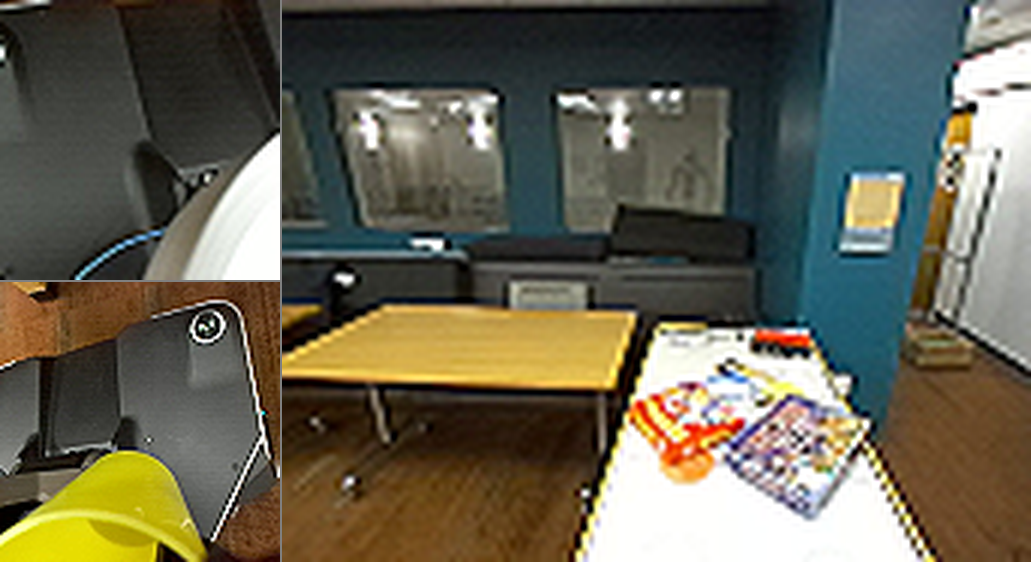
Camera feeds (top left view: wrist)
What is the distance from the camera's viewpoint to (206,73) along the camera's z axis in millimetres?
560

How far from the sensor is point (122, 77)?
478 mm

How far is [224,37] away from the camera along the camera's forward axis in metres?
0.590

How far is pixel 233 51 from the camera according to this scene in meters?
0.585

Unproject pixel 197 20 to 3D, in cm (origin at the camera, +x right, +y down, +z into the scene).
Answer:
(7.6, -16.4, 58.8)

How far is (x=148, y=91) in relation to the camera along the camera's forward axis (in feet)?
1.717

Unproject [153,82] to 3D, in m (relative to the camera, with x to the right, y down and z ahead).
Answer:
(0.015, -0.073, 0.530)

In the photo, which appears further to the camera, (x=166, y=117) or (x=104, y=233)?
(x=166, y=117)

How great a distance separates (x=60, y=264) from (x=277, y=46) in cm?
39.3

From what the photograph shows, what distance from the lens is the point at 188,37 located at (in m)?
0.572

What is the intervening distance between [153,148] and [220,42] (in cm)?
21.0

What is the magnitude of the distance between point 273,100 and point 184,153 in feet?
0.475

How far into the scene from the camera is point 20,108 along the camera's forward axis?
43.0 cm

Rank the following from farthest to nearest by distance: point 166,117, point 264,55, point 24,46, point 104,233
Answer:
point 264,55, point 166,117, point 24,46, point 104,233

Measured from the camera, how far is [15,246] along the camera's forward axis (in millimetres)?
381

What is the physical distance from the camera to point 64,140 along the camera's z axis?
435 mm

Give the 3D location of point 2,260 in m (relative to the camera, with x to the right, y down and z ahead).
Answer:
(-0.134, 0.118, 0.372)

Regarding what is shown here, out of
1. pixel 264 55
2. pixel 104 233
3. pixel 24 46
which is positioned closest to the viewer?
pixel 104 233

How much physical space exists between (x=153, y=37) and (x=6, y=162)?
0.871ft

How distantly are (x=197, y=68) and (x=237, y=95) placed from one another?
6.3 centimetres

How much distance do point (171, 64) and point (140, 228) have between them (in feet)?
0.764

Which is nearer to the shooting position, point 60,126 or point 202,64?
point 60,126

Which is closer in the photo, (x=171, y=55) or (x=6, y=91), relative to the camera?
(x=6, y=91)
